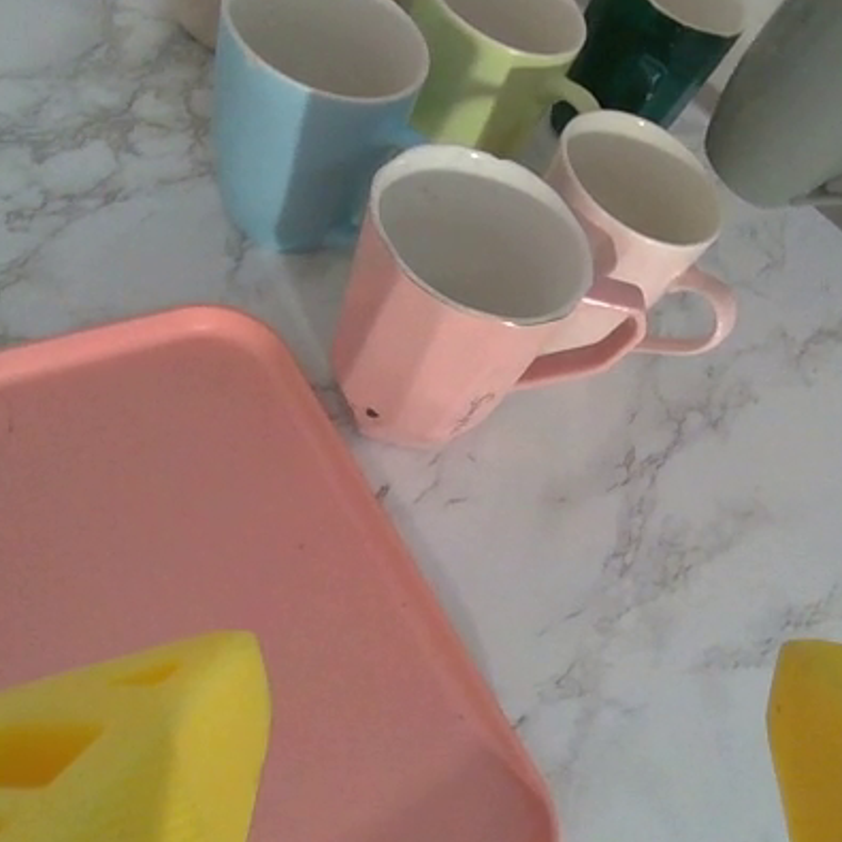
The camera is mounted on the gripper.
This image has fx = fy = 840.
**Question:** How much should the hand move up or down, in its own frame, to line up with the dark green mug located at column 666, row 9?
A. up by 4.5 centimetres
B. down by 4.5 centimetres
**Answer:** A.

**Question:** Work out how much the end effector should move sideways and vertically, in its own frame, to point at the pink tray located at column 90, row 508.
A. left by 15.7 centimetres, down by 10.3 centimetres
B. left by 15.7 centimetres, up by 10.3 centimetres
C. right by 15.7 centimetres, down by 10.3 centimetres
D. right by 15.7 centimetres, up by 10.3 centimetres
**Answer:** A.

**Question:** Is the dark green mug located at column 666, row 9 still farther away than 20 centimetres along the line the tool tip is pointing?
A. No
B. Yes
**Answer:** B.

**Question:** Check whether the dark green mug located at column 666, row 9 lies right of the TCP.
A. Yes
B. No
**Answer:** A.

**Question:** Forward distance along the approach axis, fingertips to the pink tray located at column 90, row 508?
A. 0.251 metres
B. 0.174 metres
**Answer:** B.

